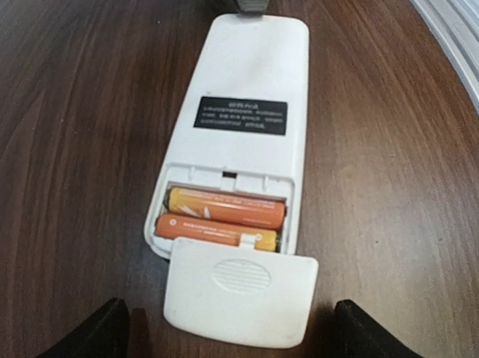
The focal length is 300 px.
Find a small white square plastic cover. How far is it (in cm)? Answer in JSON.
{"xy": [229, 294], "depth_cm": 8.9}
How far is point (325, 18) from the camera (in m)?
0.17
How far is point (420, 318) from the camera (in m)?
0.09
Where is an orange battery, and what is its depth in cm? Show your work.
Position in the image: (173, 226)
Opposite edges: (156, 224), (276, 244)
Span in the image = √((276 − 156)² + (244 − 224)²) = 122 px
Real span ≈ 4.3 cm
Distance from the camera = focal length × real span / span in the image = 300 × 4.3 / 122 = 10.6 cm
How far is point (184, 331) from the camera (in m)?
0.10
